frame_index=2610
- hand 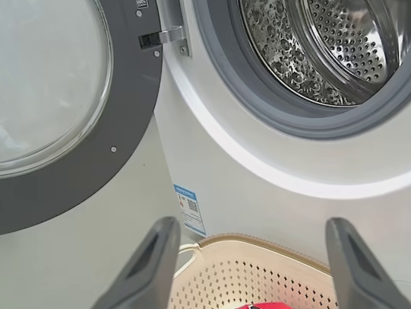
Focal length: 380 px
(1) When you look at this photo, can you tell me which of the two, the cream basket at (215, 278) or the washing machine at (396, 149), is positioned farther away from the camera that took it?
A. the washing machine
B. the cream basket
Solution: B
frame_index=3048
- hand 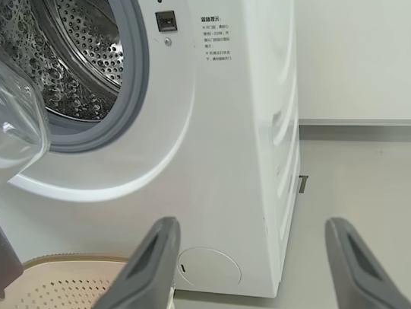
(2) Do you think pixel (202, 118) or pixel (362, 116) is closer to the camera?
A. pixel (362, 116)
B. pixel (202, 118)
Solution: B
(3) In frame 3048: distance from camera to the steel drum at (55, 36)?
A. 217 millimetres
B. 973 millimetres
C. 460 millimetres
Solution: B
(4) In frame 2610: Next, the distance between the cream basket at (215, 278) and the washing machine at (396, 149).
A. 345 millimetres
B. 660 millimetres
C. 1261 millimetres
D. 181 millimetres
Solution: A
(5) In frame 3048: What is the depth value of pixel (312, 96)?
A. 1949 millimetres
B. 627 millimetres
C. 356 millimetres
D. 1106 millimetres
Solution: D
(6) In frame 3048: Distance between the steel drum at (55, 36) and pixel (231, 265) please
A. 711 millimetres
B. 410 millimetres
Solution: A
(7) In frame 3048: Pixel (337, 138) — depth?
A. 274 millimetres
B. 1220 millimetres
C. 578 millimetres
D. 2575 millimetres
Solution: B
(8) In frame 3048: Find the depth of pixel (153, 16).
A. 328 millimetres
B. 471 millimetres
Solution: B
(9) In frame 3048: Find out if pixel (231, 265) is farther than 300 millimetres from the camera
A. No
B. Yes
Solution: B
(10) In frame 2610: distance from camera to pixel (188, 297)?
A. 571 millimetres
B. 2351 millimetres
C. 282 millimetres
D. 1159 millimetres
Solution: A
